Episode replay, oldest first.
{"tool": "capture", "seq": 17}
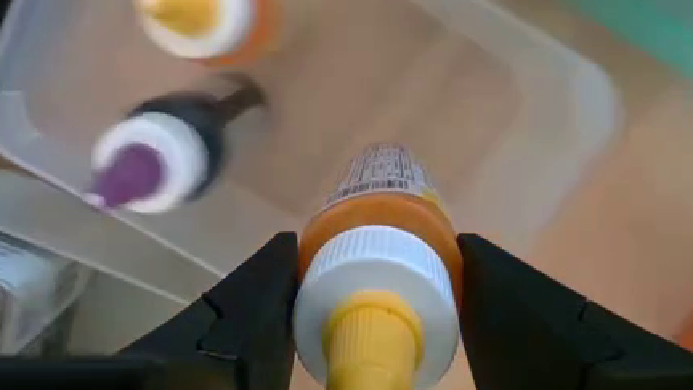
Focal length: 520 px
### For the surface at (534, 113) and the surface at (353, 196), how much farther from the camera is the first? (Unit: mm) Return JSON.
{"result_mm": 124}

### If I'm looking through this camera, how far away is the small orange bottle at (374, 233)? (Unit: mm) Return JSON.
{"result_mm": 88}

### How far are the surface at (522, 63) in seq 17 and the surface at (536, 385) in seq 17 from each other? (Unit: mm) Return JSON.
{"result_mm": 178}

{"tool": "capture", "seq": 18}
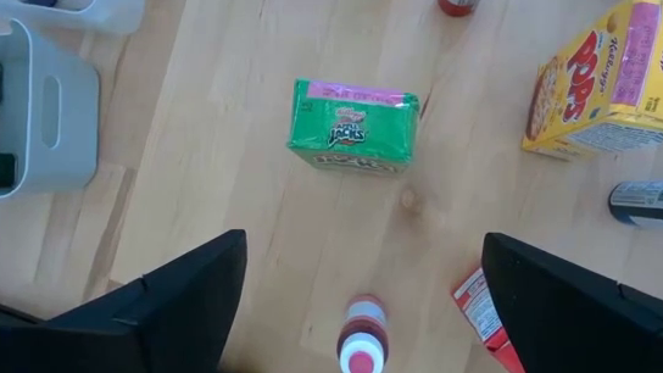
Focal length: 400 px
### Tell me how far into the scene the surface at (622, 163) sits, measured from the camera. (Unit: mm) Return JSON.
{"result_mm": 317}

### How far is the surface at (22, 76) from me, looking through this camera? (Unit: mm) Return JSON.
{"result_mm": 378}

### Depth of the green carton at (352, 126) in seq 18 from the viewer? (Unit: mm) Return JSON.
{"result_mm": 217}

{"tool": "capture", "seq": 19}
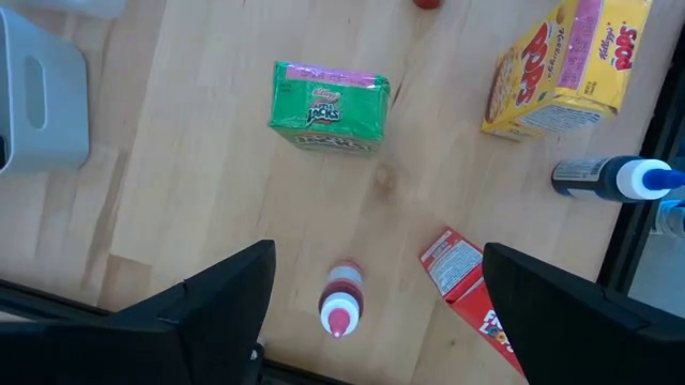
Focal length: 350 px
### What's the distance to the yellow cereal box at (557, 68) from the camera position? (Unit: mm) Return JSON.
{"result_mm": 208}

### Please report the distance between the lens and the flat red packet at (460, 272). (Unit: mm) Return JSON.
{"result_mm": 225}

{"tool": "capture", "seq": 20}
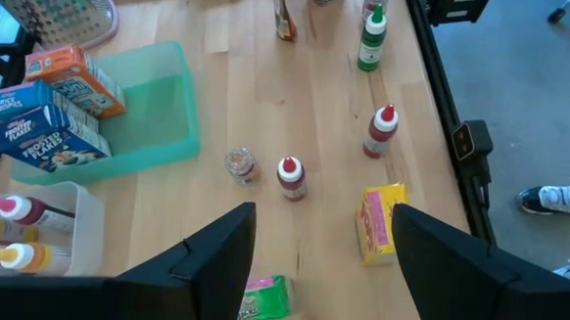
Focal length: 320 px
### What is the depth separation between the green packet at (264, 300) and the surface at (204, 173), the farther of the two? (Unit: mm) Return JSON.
{"result_mm": 190}

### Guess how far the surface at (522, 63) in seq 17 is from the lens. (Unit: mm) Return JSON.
{"result_mm": 222}

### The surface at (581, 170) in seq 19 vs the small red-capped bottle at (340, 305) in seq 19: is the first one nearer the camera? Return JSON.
{"result": false}

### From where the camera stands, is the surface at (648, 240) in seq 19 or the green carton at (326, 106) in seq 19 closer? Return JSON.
{"result": "green carton at (326, 106) in seq 19"}

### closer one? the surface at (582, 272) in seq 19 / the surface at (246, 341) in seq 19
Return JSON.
{"result": "surface at (246, 341) in seq 19"}

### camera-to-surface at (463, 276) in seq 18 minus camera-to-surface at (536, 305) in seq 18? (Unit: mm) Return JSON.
{"result_mm": 246}

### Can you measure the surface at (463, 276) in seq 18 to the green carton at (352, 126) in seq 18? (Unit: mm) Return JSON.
{"result_mm": 185}

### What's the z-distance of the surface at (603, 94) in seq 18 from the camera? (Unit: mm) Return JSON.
{"result_mm": 215}

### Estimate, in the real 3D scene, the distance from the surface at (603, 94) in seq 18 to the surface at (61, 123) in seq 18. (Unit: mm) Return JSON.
{"result_mm": 387}

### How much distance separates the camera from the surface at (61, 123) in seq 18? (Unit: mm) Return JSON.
{"result_mm": 320}

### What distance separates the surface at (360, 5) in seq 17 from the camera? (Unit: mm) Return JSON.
{"result_mm": 217}

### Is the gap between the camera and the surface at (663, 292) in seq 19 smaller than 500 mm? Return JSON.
{"result": true}

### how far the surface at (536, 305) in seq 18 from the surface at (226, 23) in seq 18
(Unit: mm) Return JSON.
{"result_mm": 354}

